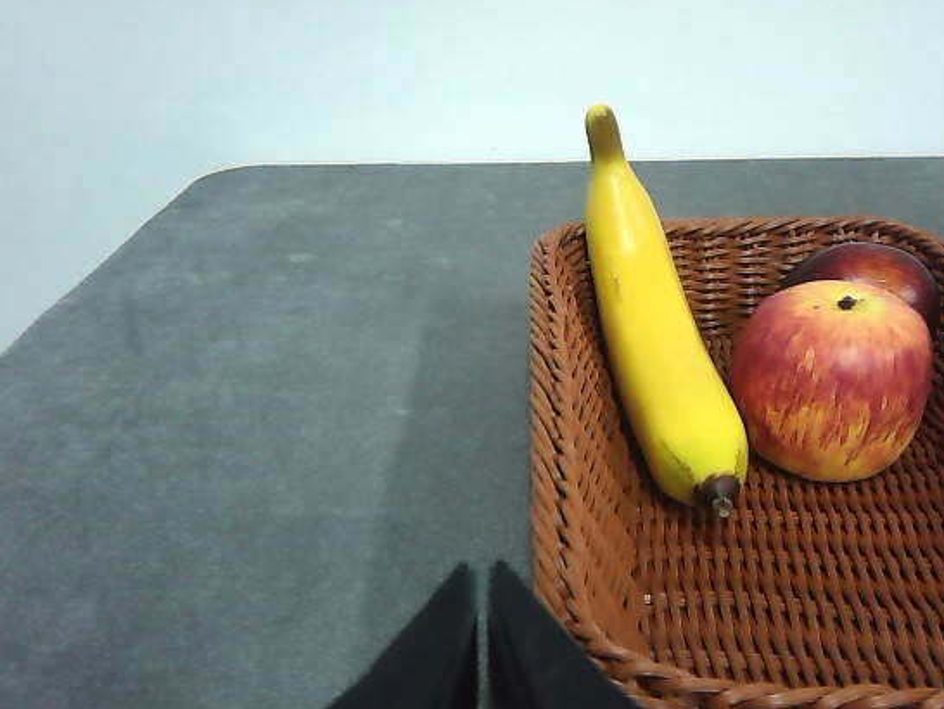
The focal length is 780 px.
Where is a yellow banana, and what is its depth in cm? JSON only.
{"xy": [687, 426], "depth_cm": 27.2}
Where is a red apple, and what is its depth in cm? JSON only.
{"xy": [834, 353], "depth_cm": 27.5}
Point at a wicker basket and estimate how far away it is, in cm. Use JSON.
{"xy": [834, 628], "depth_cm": 24.8}
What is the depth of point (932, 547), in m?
0.277
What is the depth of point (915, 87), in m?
0.666
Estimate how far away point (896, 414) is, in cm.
27.8
